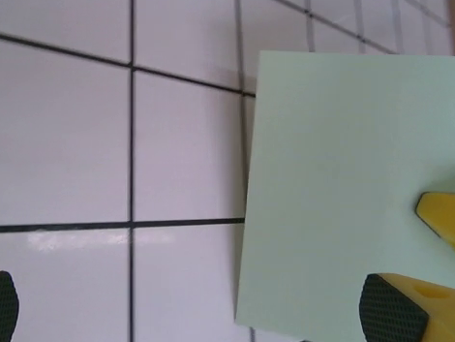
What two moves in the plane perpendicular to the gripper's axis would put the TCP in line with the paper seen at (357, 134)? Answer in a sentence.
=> To center the paper seen at (357, 134) on the tool axis, the gripper moves 0.108 m right and 0.026 m down.
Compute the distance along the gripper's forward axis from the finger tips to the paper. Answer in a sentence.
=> The along-axis distance from the fingertips to the paper works out to 0.153 m.
